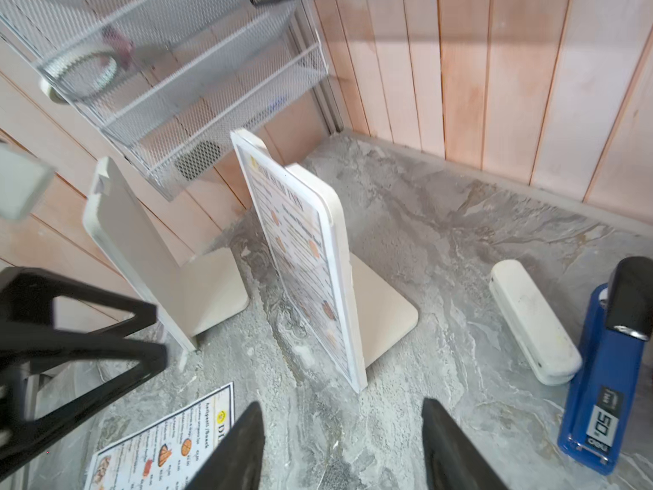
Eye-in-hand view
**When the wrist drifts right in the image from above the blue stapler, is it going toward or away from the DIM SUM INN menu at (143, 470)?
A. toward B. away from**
B

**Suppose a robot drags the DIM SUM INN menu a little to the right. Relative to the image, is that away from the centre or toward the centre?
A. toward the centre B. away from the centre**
A

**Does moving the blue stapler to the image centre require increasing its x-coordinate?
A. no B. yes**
A

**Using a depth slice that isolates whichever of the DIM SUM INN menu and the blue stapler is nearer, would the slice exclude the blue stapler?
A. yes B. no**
B

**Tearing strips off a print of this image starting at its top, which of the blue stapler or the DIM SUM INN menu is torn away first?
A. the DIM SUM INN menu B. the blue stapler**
B

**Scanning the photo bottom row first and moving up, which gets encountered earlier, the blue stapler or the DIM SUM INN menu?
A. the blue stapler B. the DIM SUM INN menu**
B

